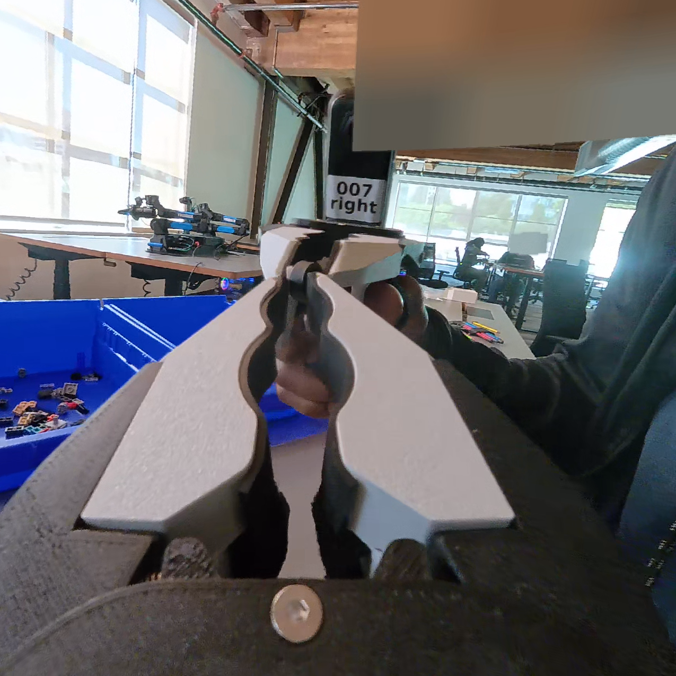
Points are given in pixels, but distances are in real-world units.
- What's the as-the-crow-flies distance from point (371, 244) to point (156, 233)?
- About 8.1ft apart.
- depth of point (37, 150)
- 9.1ft.
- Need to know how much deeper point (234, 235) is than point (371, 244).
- Depth difference is 9.4ft.
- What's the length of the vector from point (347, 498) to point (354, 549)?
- About 0.9ft, straight-line.
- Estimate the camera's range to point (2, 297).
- Depth: 8.7ft.
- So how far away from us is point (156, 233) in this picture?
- 7.7ft, roughly.
